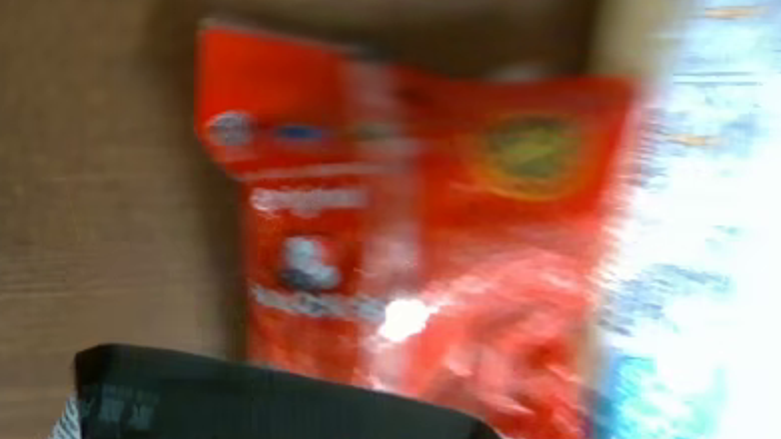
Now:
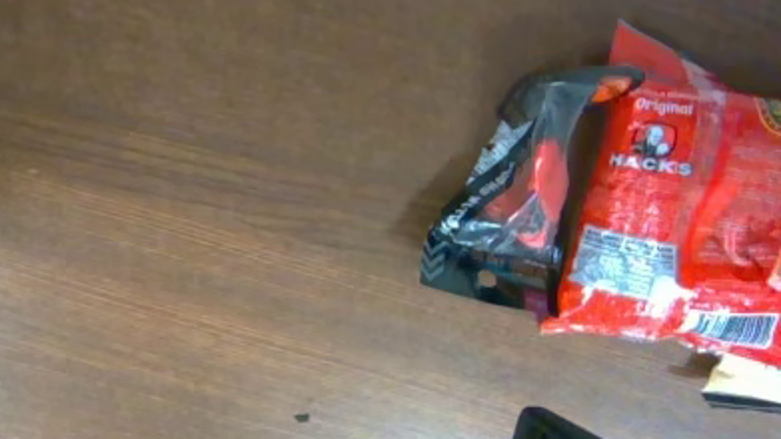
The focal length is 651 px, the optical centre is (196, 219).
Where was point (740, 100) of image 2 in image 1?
[439, 149]
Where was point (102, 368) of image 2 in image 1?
out of view
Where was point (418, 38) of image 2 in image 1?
out of view
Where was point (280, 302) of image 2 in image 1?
out of view
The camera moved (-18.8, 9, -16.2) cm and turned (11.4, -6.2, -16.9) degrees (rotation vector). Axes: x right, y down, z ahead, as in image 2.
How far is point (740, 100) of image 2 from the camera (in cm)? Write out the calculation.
Match in image 1: (439, 149)
Lens distortion: too large to triangulate
Estimated depth ≈ 30.8 cm
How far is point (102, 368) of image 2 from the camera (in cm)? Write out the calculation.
Match in image 1: out of view, so can't triangulate
Estimated depth ≈ 37.5 cm
